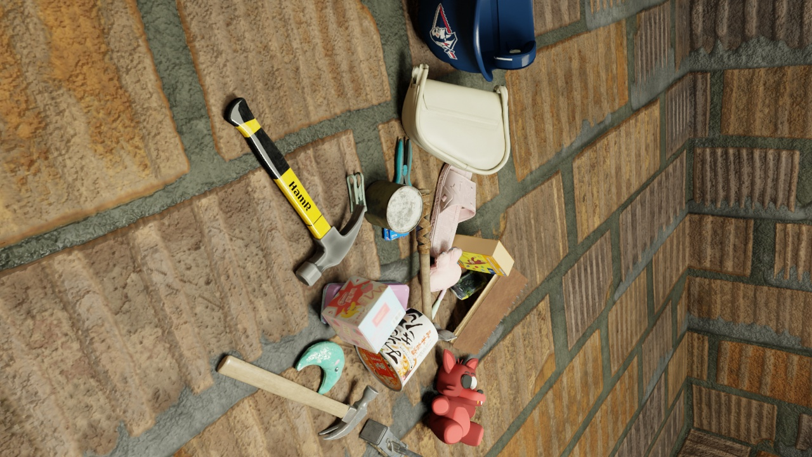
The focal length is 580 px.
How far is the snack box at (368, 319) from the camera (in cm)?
100.4
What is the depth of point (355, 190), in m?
1.043
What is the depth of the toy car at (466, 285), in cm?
135.4
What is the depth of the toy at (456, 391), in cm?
132.3
